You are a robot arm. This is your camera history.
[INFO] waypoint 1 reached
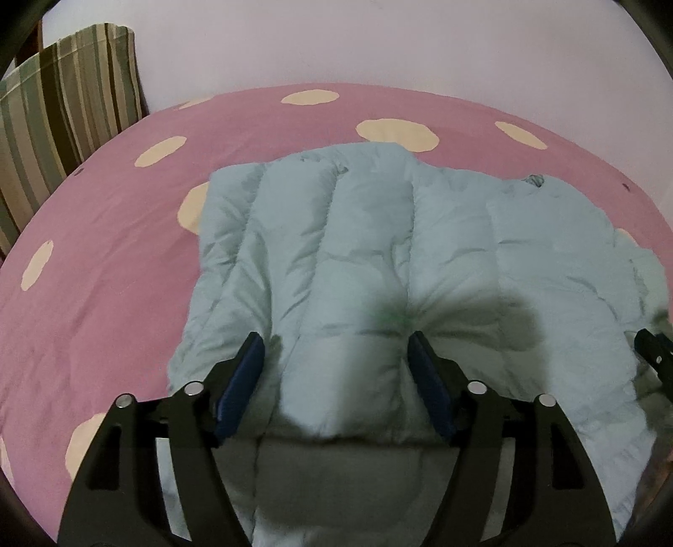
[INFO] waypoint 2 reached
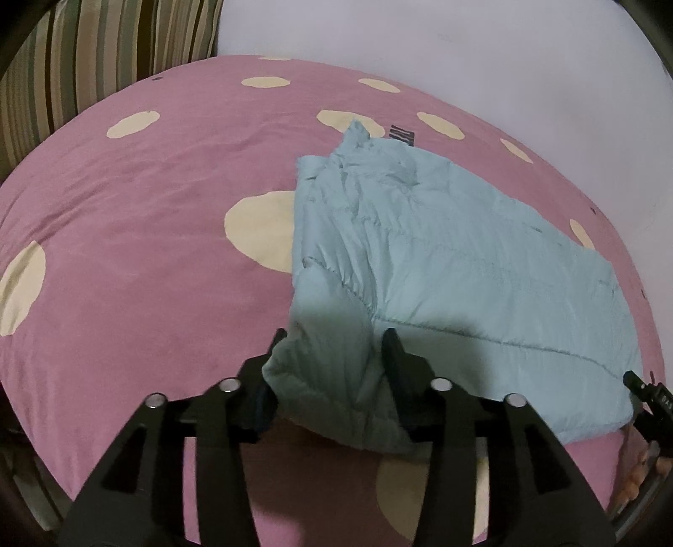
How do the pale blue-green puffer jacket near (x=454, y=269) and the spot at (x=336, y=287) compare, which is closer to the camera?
It's the spot at (x=336, y=287).
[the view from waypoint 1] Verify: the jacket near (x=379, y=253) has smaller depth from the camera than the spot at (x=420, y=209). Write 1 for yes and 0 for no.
1
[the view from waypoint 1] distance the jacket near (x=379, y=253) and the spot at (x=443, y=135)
I'd say 0.274 m.
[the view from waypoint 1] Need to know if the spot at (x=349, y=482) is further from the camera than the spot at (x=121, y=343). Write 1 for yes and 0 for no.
0
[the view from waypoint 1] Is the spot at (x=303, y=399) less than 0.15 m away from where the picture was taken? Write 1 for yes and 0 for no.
1
